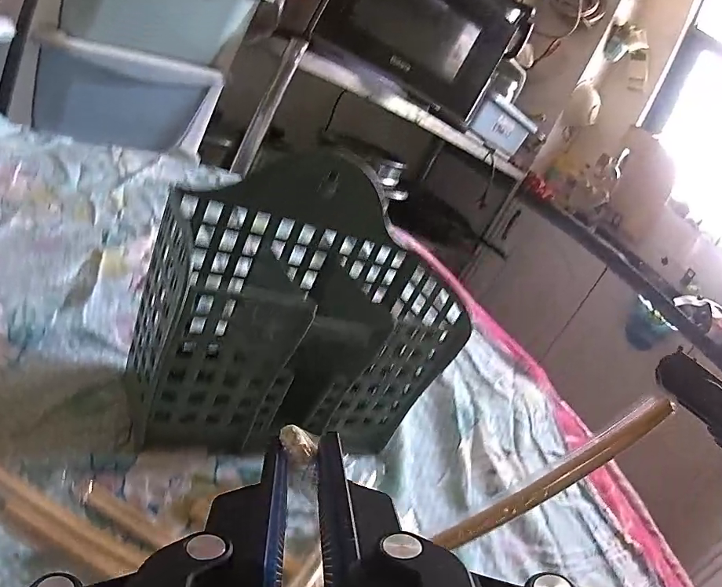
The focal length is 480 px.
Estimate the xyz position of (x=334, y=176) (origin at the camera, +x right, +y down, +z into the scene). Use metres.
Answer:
(-0.014, -0.067, 0.271)

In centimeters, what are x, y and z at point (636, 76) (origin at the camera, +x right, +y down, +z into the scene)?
(130.3, -101.7, 181.8)

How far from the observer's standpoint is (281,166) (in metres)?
0.251

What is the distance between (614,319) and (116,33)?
5.244 feet

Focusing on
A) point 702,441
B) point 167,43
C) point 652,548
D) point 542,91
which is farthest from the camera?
point 542,91

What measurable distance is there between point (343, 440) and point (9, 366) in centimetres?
20.9

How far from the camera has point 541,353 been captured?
167.3 cm

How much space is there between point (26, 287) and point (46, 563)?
0.199 m

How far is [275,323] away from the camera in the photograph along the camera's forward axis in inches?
8.52

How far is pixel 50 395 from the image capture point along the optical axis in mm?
215

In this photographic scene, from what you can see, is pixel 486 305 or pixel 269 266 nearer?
pixel 269 266

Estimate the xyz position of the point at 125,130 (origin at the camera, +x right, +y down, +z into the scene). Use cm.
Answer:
(-35.3, -26.2, 65.6)

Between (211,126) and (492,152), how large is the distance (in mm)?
879

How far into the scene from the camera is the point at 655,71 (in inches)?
70.05

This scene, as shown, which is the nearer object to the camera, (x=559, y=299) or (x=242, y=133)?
(x=242, y=133)

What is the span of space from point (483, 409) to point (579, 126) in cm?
194.7

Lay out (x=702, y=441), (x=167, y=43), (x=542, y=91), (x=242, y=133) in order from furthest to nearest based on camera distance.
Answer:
(x=542, y=91), (x=702, y=441), (x=242, y=133), (x=167, y=43)

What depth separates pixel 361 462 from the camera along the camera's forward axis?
0.304 m

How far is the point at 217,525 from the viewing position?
0.256ft

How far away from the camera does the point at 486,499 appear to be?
1.113 feet

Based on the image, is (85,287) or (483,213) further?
(483,213)

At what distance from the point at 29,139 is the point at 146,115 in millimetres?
233

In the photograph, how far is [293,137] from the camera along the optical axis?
1.320 meters
